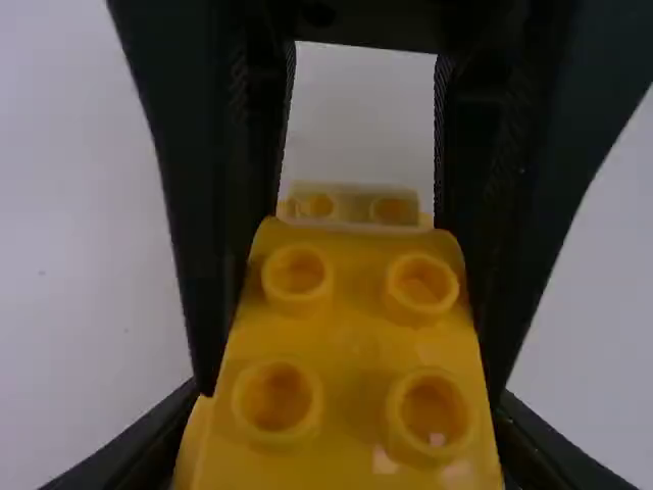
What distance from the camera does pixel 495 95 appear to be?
8.5 centimetres

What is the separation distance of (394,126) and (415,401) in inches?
5.74

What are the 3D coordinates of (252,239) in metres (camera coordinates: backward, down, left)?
(-0.063, -0.001, 0.013)

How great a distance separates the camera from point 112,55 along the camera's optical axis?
0.641 feet

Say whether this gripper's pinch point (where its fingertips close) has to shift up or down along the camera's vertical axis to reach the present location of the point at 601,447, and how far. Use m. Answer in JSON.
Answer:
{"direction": "down", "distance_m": 0.018}

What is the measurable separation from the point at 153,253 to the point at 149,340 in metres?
0.03

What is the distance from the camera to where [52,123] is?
0.17 metres

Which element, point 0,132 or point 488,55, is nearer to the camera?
point 488,55

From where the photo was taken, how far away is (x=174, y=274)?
0.13 metres

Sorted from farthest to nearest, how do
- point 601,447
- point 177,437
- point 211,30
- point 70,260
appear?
point 70,260 → point 601,447 → point 177,437 → point 211,30

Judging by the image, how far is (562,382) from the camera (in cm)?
11.5

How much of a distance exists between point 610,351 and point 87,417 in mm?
151

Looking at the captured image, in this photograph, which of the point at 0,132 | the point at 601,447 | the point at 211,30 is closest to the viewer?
the point at 211,30

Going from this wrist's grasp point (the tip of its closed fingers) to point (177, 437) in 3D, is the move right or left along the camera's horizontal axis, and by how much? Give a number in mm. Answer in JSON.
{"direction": "left", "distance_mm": 29}

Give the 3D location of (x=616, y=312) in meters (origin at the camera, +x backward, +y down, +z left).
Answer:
(-0.128, 0.021, -0.092)

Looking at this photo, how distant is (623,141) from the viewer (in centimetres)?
17.8

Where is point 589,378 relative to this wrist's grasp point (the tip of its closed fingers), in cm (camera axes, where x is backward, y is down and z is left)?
(-2.1, 0.3, -7.4)

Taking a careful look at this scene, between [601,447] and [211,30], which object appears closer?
[211,30]

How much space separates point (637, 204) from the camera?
157mm

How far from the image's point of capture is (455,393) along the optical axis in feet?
0.16

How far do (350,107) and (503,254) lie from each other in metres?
0.15

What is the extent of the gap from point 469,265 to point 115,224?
12.5 centimetres

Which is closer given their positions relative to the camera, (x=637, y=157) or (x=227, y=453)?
(x=227, y=453)

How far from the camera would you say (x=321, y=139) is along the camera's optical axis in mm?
168

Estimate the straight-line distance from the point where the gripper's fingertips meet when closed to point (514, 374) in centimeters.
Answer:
5.6

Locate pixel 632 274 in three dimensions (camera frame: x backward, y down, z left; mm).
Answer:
(-137, 9, -103)

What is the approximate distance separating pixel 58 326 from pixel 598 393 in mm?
158
